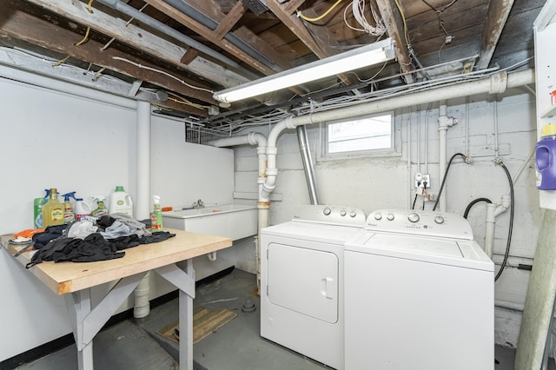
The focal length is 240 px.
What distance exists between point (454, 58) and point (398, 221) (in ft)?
4.44

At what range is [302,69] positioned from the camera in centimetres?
146

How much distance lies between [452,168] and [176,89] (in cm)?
253

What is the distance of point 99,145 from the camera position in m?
2.23

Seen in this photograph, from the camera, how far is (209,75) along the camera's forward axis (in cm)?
196

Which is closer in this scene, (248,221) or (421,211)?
(421,211)

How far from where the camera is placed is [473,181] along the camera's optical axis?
6.61ft

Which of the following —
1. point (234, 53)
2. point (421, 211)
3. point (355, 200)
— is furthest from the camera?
point (355, 200)

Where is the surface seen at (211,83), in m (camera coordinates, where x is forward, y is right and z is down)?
(2.36, -0.65, -1.00)

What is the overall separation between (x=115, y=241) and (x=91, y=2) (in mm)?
1327

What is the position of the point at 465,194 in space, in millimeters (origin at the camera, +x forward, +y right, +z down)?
(2049, 1603, 86)

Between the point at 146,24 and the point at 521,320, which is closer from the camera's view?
the point at 146,24

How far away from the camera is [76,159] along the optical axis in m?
2.08

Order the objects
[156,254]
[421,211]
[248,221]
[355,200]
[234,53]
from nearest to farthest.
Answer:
[156,254] → [234,53] → [421,211] → [355,200] → [248,221]

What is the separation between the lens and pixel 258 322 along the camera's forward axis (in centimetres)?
229

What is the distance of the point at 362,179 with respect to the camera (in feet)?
8.25

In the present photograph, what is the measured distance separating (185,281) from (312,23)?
1801mm

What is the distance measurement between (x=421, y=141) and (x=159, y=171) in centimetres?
273

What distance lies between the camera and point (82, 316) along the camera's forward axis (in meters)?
1.08

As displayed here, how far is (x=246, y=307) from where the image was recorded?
250 centimetres

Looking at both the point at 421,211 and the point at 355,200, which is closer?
the point at 421,211

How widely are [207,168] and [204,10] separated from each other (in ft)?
7.05

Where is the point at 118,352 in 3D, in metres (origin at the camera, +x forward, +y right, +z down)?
(1.91, -1.27, 1.34)
